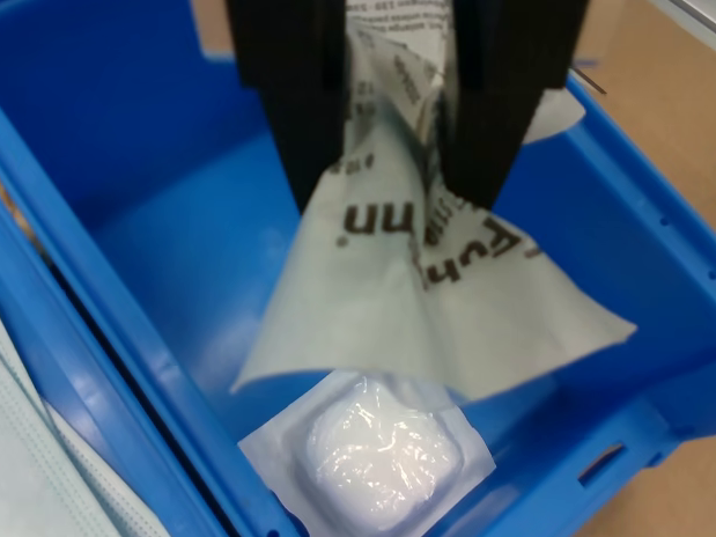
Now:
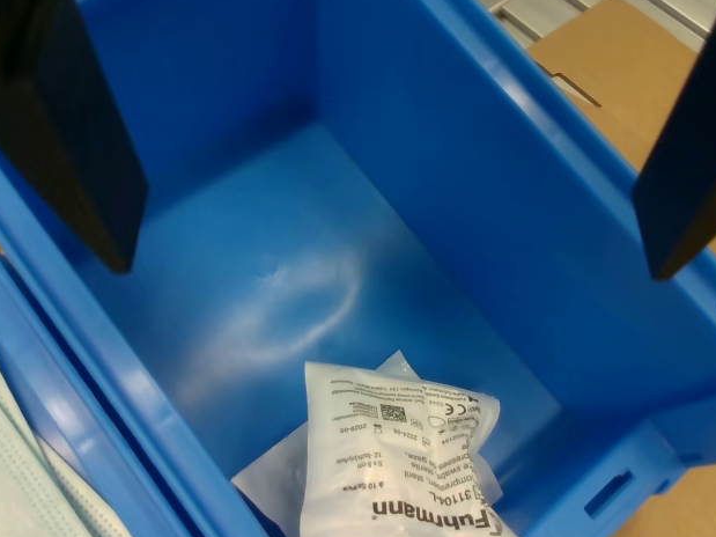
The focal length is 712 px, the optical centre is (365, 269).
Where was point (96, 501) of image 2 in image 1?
[99, 464]
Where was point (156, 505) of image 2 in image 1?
[160, 453]
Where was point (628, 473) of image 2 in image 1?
[622, 445]
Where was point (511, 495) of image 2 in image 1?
[506, 468]
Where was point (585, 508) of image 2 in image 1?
[578, 479]
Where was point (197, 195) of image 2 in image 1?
[203, 169]
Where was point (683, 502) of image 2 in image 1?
[675, 481]
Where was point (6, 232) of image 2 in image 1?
[17, 188]
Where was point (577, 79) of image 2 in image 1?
[582, 65]
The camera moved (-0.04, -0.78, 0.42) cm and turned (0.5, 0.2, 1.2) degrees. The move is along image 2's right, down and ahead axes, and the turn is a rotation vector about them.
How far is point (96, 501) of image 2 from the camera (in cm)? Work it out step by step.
Same point in image 1: (99, 464)
Lens distortion: small
Without the rotation = (99, 464) rotated by (-0.5, -0.2, -1.2) degrees = (100, 477)
Parallax in y = 477 - 501 = -24 px
Pixels from centre = 477 - 269 = 208 px
Depth = (focal length * move down - pixels from centre * move ahead) / parallax = (712 * (-0.78) - 208 * 0.42) / (-24) = (-555.36 - 87.36) / (-24) = -642.72 / (-24) = 26.8 cm
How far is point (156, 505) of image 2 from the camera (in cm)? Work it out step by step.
Same point in image 1: (160, 453)
Lens distortion: small
Without the rotation = (160, 453) rotated by (-0.5, -0.2, -1.2) degrees = (161, 464)
Parallax in y = 464 - 505 = -41 px
Pixels from centre = 464 - 269 = 195 px
Depth = (focal length * move down - pixels from centre * move ahead) / parallax = (712 * (-0.78) - 195 * 0.42) / (-41) = (-555.36 - 81.9) / (-41) = -637.26 / (-41) = 15.5 cm
